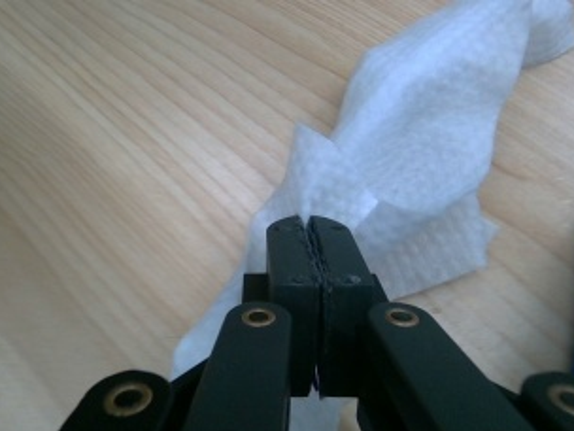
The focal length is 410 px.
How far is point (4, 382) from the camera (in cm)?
11.1
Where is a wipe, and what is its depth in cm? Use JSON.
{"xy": [388, 176], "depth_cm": 10.2}
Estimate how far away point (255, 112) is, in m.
0.140
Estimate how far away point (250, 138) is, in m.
0.136
